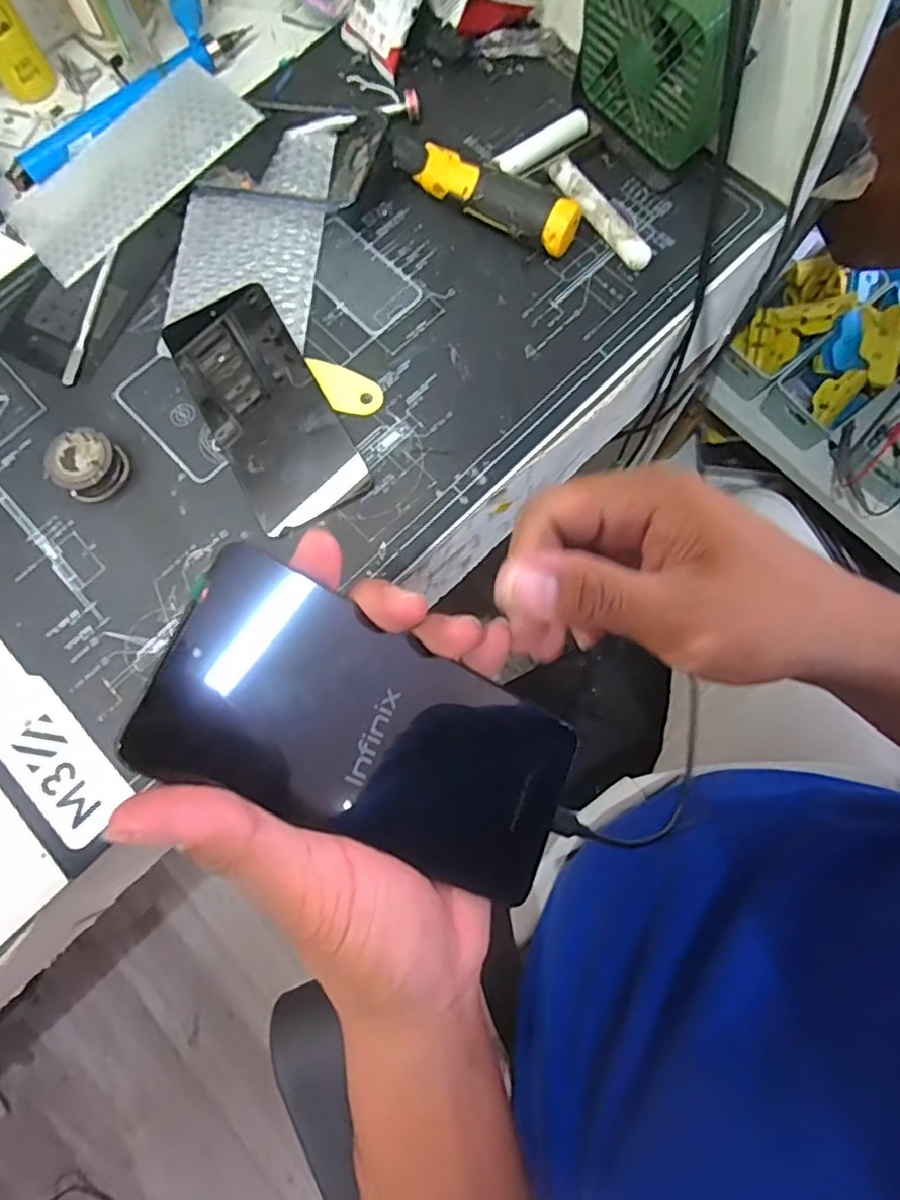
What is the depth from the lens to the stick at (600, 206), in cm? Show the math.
Edge pixels: (553, 161), (647, 266)
Actual span parallel to the image plane ≈ 9.3 cm
Span in pixels = √((647 - 553)² + (266 - 161)²) = 141 px
Focal length ≈ 640 px
Distance from the camera = focal length × actual span / span in pixels = 640 × 9.3 / 141 = 42.2 cm
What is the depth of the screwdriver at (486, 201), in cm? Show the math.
Edge pixels: (390, 143), (576, 236)
Actual span parallel to the image plane ≈ 13.6 cm
Span in pixels = √((576 - 390)² + (236 - 143)²) = 208 px
Distance from the camera = focal length × actual span / span in pixels = 640 × 13.6 / 208 = 41.8 cm
